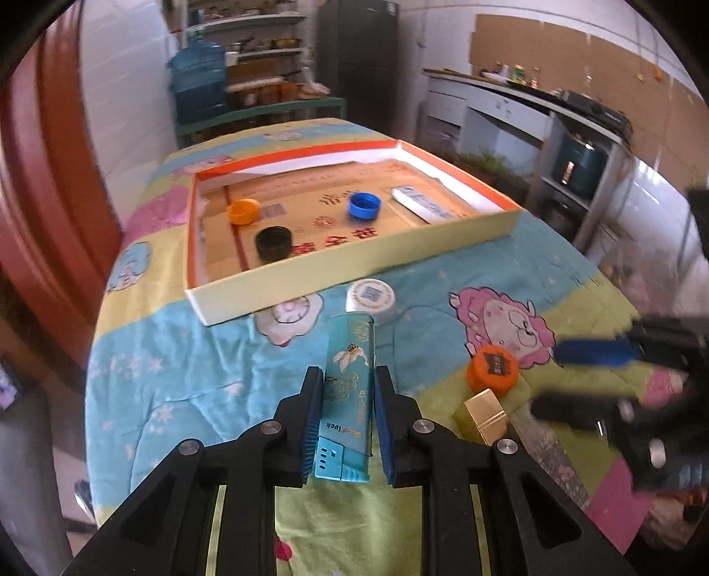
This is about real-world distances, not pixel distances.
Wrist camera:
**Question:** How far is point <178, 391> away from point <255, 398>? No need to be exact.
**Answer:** The direct distance between point <178, 391> and point <255, 398> works out to 48 mm.

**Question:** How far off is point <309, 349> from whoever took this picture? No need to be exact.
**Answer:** The picture puts point <309, 349> at a depth of 153 mm.

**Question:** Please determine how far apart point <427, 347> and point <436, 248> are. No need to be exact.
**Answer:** The real-world distance between point <427, 347> and point <436, 248> is approximately 90 mm.

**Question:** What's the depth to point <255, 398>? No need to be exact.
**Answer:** Measured from the camera, point <255, 398> is 129 mm away.

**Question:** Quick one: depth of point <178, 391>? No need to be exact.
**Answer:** The distance from the camera to point <178, 391> comes out to 128 mm.

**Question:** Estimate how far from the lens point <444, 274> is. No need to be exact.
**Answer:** Judging by eye, point <444, 274> is 198 mm from the camera.

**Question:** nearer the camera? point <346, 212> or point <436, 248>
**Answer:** When point <346, 212> and point <436, 248> are compared by distance to the camera, the closer is point <436, 248>.

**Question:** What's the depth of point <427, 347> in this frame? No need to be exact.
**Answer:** The z-distance from the camera to point <427, 347> is 155 mm.

